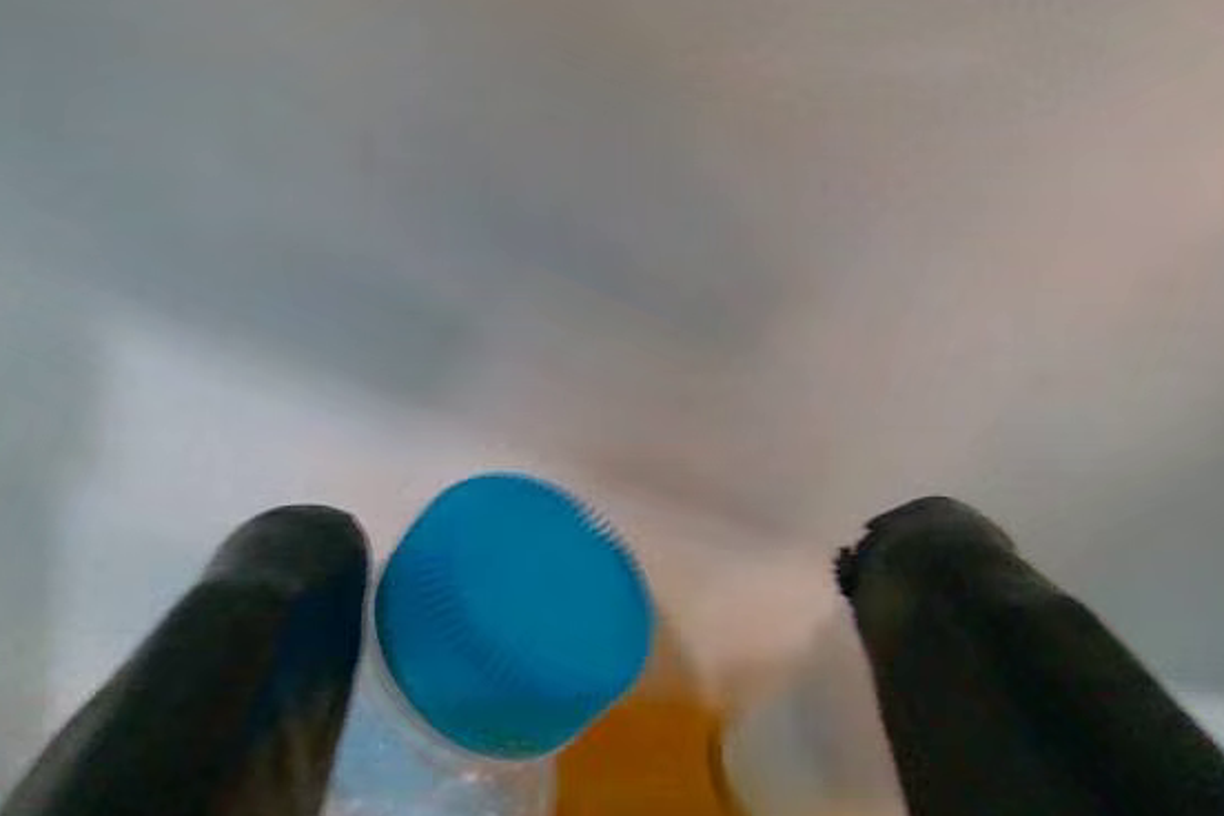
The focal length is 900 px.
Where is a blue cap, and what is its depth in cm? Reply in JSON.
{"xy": [511, 613], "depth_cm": 9.2}
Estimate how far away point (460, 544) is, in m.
0.096
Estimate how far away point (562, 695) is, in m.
0.092
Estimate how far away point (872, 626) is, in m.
0.096
